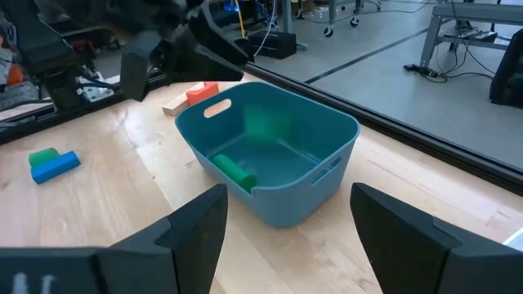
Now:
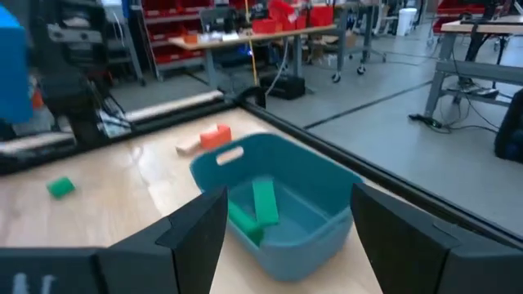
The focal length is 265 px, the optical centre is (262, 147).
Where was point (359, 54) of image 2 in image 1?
[352, 4]
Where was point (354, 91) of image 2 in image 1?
[347, 45]
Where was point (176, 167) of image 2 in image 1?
[164, 126]
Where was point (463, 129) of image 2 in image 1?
[459, 77]
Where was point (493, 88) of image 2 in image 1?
[492, 31]
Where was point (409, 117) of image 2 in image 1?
[404, 68]
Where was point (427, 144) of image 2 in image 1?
[423, 94]
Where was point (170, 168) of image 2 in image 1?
[158, 128]
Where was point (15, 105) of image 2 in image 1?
moved
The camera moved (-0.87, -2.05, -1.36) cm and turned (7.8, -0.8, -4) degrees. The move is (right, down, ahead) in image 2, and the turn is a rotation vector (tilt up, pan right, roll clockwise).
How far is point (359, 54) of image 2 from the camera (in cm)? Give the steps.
Same point in image 1: (352, 4)
Lens distortion: small
With the camera's turn undone = (352, 4) rotated by (-7.8, 0.8, 4) degrees = (359, 53)
Shift in y = 53 - 54 = -1 px, too small to triangulate
Depth: about 443.7 cm
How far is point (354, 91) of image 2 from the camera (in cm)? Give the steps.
Same point in image 1: (347, 45)
Lens distortion: small
With the camera's turn undone = (347, 45) rotated by (-7.8, 0.8, 4) degrees = (353, 90)
Shift in x = 353 - 354 = -1 px, too small to triangulate
Depth: about 321.9 cm
